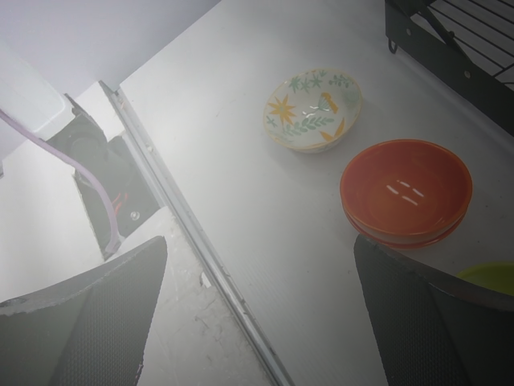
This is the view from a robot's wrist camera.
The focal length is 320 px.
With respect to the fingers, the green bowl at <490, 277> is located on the right.
